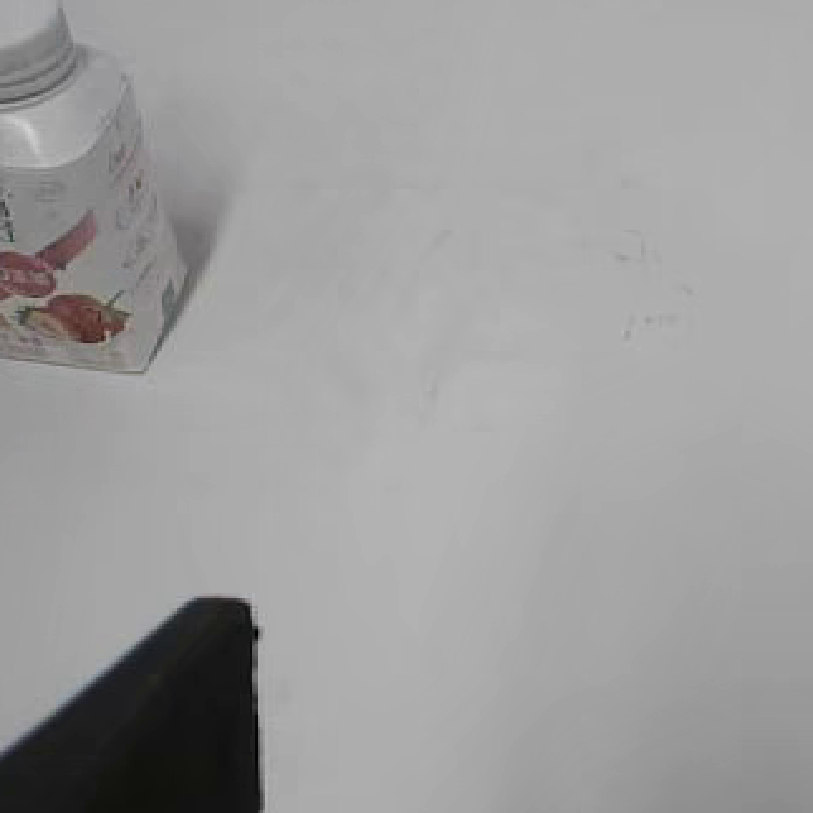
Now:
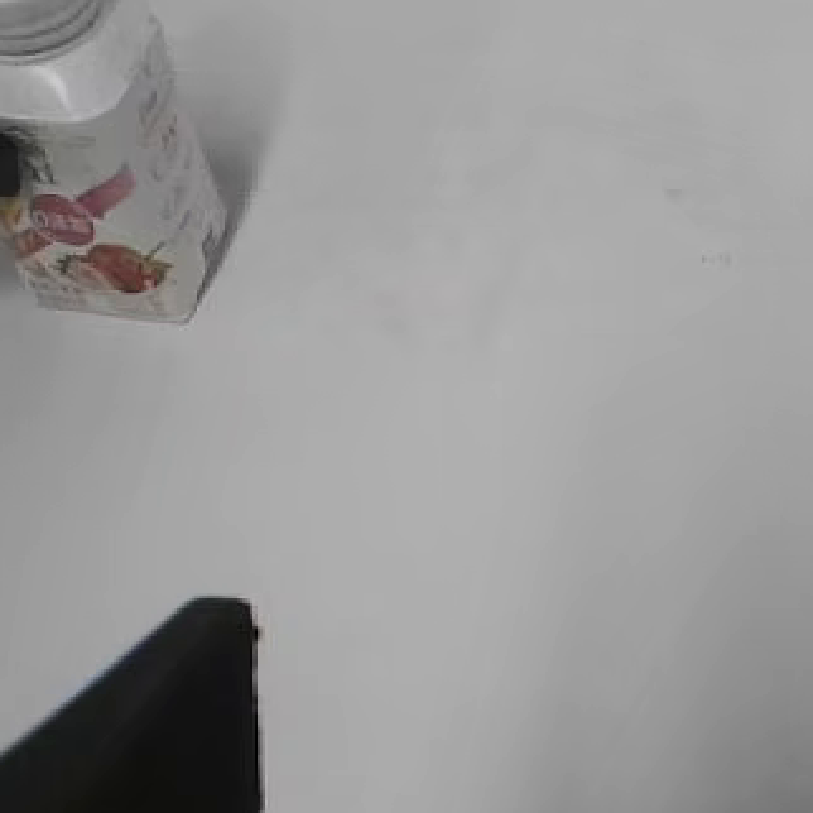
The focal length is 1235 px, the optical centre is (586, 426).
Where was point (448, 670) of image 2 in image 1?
[401, 709]
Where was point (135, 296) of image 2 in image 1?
[92, 346]
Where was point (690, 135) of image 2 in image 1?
[637, 206]
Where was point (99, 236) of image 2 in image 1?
[60, 287]
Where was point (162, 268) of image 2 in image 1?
[122, 317]
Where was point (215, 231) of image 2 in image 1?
[174, 286]
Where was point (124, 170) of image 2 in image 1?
[89, 217]
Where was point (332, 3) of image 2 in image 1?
[292, 82]
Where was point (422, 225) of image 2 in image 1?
[379, 286]
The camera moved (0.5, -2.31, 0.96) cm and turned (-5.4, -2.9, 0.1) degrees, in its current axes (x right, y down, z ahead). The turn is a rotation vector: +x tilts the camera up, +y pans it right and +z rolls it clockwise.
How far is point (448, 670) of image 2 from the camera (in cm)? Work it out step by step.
Match in image 1: (401, 709)
Lens distortion: small
Without the rotation = (401, 709) rotated by (5.4, 2.9, -0.1) degrees = (467, 588)
Disparity in y = 588 - 670 = -82 px
Pixels from centre = 588 - 426 = 162 px
Depth = (focal length * move down - pixels from centre * move ahead) / disparity = (1235 * (-2.31) - 162 * 0.96) / (-82) = (-2852.85 - 155.52) / (-82) = -3008.37 / (-82) = 36.7 cm
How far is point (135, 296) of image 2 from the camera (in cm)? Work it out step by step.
Match in image 1: (92, 346)
Lens distortion: small
Without the rotation = (92, 346) rotated by (5.4, 2.9, -0.1) degrees = (158, 231)
Disparity in y = 231 - 296 = -65 px
Pixels from centre = 231 - 426 = -195 px
Depth = (focal length * move down - pixels from centre * move ahead) / disparity = (1235 * (-2.31) - (-195) * 0.96) / (-65) = (-2852.85 - (-187.2)) / (-65) = -2665.65 / (-65) = 41.0 cm
